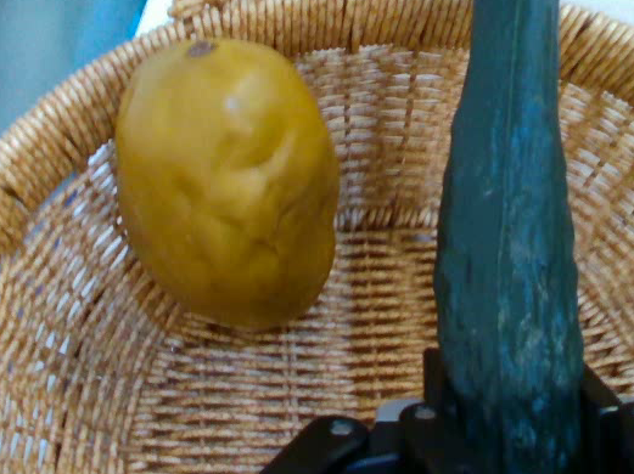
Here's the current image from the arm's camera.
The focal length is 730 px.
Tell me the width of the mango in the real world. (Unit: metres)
roughly 0.062 metres
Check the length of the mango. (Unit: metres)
roughly 0.087 metres
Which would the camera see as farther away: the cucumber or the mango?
the mango
